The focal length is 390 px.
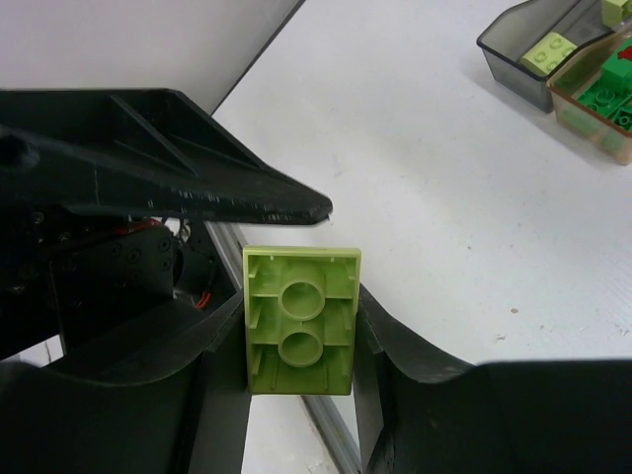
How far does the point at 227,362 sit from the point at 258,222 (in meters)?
0.041

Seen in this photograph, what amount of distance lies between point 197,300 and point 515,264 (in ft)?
1.355

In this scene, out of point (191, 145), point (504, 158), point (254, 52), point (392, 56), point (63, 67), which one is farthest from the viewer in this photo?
point (254, 52)

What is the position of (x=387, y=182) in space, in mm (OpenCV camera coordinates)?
(79, -66, 447)

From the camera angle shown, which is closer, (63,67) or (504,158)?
(504,158)

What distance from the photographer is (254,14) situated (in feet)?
2.202

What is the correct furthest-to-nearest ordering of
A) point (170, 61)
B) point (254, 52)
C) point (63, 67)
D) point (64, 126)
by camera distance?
1. point (254, 52)
2. point (170, 61)
3. point (63, 67)
4. point (64, 126)

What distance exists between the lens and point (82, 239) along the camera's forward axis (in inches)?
5.77

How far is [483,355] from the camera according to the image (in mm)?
353

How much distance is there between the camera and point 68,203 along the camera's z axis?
4.00 inches

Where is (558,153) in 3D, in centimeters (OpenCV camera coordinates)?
(22.0, -7.9, 35.4)

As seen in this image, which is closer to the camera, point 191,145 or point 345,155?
point 191,145

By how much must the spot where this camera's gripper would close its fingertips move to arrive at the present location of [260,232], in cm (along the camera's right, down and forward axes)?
(-7.5, -2.9, 39.2)

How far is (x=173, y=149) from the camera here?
12.3 centimetres

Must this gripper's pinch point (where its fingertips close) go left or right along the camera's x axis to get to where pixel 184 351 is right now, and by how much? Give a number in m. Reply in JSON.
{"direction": "left", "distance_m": 0.023}

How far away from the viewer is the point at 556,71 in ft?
1.011

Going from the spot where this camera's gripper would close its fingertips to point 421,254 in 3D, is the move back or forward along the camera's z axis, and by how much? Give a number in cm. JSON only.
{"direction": "forward", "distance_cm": 25.7}

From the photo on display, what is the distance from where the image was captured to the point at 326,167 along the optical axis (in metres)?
0.501

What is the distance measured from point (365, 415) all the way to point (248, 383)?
1.56 inches

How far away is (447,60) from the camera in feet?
1.438

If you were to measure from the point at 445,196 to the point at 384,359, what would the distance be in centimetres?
35.7

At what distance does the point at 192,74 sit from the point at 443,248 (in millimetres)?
551

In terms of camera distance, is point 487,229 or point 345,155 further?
point 345,155

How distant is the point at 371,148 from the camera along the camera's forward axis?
1.539 feet

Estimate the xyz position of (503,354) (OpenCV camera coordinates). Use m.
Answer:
(0.164, 0.101, 0.344)

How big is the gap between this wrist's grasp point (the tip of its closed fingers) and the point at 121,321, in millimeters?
81

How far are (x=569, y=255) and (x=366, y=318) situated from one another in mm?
306
